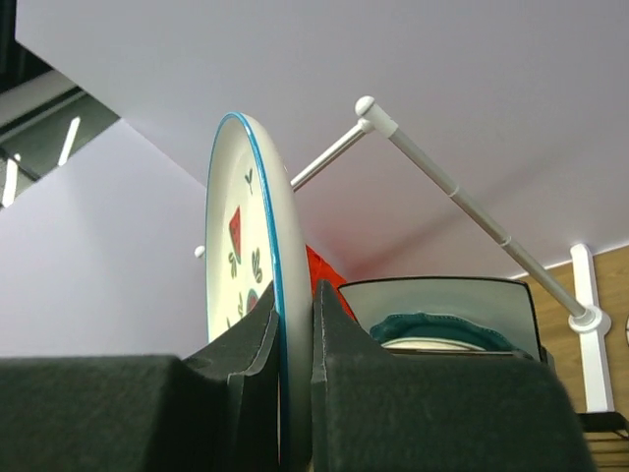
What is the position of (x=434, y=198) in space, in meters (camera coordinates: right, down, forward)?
(0.257, -0.087, 0.843)

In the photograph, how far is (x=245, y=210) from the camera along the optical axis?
214 mm

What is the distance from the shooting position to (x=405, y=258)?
3.279ft

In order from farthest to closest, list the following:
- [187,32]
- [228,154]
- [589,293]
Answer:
1. [187,32]
2. [589,293]
3. [228,154]

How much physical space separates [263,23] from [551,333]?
79.4 cm

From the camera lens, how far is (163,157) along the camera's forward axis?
1003 millimetres

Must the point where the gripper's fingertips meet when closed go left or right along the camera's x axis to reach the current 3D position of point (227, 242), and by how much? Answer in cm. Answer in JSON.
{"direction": "left", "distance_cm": 5.4}

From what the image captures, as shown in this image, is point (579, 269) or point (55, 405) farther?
point (579, 269)

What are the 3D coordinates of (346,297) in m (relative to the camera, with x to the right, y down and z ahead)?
(0.036, 0.074, 0.480)

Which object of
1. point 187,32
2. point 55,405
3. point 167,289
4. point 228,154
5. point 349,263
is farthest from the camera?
point 349,263

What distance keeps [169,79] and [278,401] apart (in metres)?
0.916

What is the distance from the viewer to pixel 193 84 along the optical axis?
33.43 inches

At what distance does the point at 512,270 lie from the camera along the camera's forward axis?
89.9cm

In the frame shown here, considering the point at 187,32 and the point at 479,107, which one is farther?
the point at 187,32

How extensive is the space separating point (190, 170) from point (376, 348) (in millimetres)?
1047

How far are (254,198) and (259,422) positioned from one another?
0.445ft

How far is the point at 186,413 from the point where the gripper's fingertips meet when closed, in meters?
0.105

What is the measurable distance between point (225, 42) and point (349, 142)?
378 mm

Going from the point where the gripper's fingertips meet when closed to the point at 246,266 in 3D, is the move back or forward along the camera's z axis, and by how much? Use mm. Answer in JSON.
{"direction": "forward", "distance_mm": 71}

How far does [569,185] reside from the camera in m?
0.714

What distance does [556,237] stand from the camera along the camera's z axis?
0.798m

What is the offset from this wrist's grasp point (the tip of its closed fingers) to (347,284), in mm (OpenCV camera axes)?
(43, 37, 321)

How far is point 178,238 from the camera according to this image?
93.6cm

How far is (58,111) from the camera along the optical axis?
8.034 ft

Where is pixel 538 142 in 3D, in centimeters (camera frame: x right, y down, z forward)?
(39.4, -17.1, 68.2)

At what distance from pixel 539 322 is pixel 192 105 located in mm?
887

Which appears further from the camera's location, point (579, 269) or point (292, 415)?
point (579, 269)
